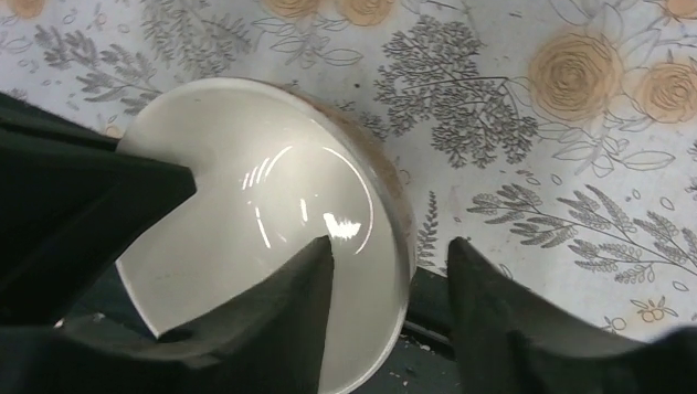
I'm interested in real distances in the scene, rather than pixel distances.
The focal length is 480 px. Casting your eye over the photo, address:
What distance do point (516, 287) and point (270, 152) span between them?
125mm

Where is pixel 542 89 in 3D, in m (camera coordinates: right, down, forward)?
(0.089, -0.049, 0.210)

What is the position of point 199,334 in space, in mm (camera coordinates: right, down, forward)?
(-23, 22, 78)

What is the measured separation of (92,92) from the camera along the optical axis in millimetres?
291

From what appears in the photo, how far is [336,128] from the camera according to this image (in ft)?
0.458

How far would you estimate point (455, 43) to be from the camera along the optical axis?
221mm

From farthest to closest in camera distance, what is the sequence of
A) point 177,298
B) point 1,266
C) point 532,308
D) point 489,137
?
point 489,137 → point 177,298 → point 1,266 → point 532,308

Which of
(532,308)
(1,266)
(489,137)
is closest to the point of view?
(532,308)

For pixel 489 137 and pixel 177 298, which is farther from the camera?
pixel 489 137

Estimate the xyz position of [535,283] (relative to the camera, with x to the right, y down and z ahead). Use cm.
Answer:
(8.7, 4.0, 21.6)

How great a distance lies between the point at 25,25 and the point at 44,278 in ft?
0.733

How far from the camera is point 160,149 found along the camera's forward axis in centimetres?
17.7

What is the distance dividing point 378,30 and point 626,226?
14.8cm

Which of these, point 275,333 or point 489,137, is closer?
point 275,333

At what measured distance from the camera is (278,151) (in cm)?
19.7

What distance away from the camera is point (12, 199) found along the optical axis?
0.137 meters

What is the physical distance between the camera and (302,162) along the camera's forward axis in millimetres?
199

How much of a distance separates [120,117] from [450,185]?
0.633 feet

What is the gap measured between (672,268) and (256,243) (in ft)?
0.596

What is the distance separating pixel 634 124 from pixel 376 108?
0.118 meters

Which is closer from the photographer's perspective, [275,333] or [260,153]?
[275,333]

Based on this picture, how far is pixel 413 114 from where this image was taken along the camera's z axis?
0.754ft

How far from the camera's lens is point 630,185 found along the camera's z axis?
20.0 cm
